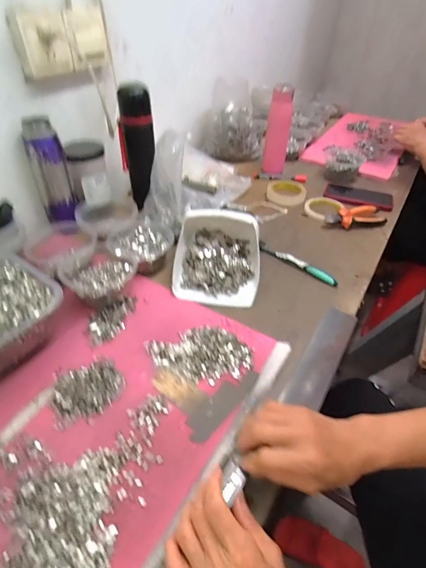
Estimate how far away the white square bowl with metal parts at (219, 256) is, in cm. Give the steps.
Opposite edges: (215, 208), (215, 306)
Actual size across the view ≈ 17.7 cm
Size in the image = 306 − 208 = 98 px
Focal length ≈ 330 px
Depth = focal length × actual size / size in the image = 330 × 17.7 / 98 = 59.6 cm
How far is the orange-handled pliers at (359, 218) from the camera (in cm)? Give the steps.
Opposite edges: (324, 221), (386, 218)
Actual size across the view ≈ 14.3 cm
Size in the image = √((386 − 324)² + (221 − 218)²) = 62 px
Depth = focal length × actual size / size in the image = 330 × 14.3 / 62 = 76.1 cm
